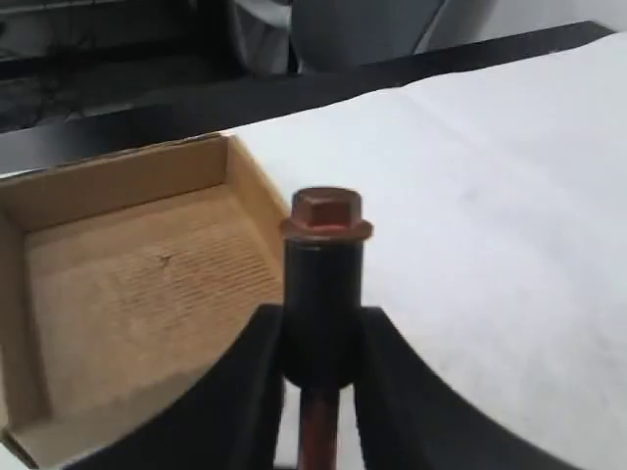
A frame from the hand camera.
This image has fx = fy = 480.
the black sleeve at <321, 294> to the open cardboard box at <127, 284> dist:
8.6 inches
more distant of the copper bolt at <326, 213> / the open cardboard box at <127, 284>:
the open cardboard box
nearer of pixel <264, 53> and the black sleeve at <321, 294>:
the black sleeve at <321, 294>
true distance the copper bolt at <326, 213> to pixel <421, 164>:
12.4 inches
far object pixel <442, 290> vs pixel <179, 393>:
pixel <442, 290>
